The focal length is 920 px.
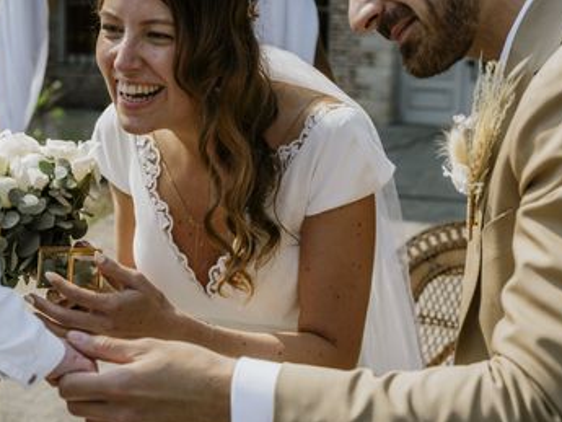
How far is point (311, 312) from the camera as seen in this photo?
2.34m

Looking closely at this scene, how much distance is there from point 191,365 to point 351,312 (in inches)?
31.7

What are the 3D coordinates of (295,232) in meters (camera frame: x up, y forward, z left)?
(-0.05, 2.40, -0.04)

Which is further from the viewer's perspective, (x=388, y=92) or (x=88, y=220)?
(x=388, y=92)

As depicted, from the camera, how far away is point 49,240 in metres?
2.12

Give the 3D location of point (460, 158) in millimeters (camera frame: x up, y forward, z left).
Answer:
(97, 1736, -328)

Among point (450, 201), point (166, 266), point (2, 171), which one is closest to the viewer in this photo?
point (2, 171)

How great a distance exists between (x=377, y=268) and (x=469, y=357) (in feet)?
2.89

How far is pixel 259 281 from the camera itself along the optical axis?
2.45m

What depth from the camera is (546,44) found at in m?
1.57

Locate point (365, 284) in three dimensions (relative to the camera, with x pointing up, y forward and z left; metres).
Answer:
(-0.18, 2.35, -0.21)

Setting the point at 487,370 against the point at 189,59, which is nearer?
the point at 487,370

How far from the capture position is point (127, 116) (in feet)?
7.73

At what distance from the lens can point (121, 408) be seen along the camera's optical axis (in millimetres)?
1646

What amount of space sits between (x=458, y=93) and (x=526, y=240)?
14.4 metres

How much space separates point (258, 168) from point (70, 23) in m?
14.7

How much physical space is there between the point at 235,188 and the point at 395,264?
57 cm

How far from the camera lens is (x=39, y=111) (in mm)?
10445

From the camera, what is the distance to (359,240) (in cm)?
236

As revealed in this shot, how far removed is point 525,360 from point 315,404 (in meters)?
0.32

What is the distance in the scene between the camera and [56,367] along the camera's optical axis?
1.64 meters

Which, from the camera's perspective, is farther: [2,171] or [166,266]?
[166,266]

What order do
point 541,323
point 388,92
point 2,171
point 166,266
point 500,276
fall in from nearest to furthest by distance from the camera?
point 541,323 → point 500,276 → point 2,171 → point 166,266 → point 388,92
